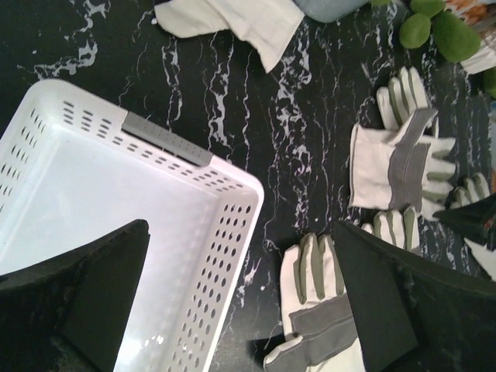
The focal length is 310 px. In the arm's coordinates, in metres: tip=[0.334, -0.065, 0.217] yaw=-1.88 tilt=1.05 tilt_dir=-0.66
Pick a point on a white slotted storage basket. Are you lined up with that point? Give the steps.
White slotted storage basket: at (80, 177)
Spot straight below the gripper: (145, 220)
Offset right in the picture ≈ -0.064 m
Offset up in the picture ≈ 0.042 m
Picture right, in the arm's axes = (cos(yaw), sin(yaw)) = (cos(-1.88), sin(-1.88)) = (-0.304, -0.953)
Picture up, in the arm's axes = (-sin(yaw), cos(yaw)) = (0.953, -0.304)
Move = offset right × picture right + offset up × picture up = -0.064 × (-0.304, -0.953) + 0.042 × (0.953, -0.304) = (0.059, 0.048) m
Goal = tip + move = (0.334, -0.065) + (0.059, 0.048) = (0.393, -0.017) m
Length of the move = √(0.059² + 0.048²) = 0.076 m
Lined up (within 0.02 m)? 0.076 ≥ 0.02, so no
